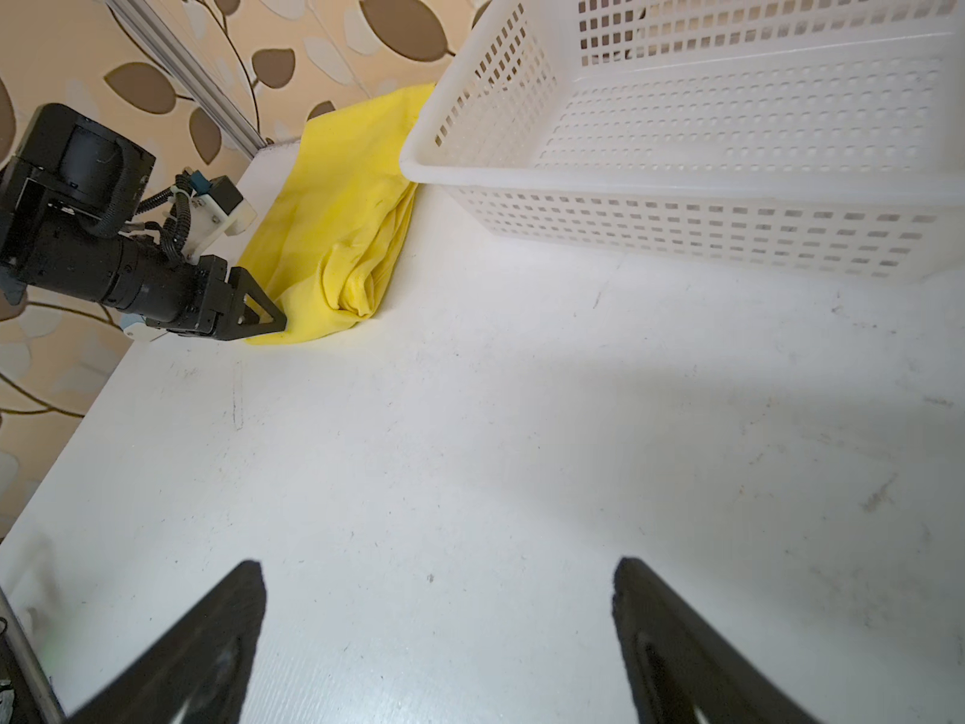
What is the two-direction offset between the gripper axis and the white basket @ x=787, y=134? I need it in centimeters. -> 25.6 centimeters right, 9.2 centimeters up
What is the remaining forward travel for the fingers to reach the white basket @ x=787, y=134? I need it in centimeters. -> approx. 26.8 centimeters
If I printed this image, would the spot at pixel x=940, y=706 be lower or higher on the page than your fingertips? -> lower
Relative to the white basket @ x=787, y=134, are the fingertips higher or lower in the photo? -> lower
